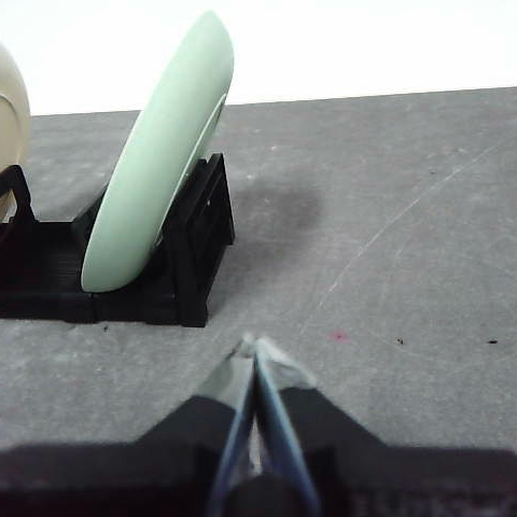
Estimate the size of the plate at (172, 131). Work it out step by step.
Actual size ≈ 17.4 cm
Opposite edges: (89, 291), (226, 31)
Size in pixels = √((226 − 89)² + (291 − 31)²) = 294 px
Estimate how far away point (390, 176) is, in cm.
49.0
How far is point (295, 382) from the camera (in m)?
0.102
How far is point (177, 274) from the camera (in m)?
0.307
